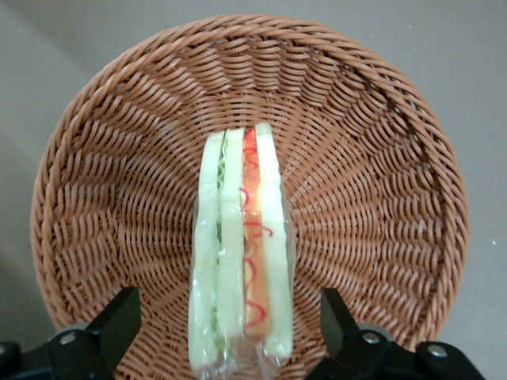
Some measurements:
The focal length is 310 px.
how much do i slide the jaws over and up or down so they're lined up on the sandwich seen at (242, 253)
Right 5 millimetres, then up 22 millimetres
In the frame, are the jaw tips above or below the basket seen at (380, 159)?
Below
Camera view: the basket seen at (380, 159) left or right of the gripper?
Right
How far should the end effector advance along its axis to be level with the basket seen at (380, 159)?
81 millimetres
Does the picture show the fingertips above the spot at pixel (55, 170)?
No
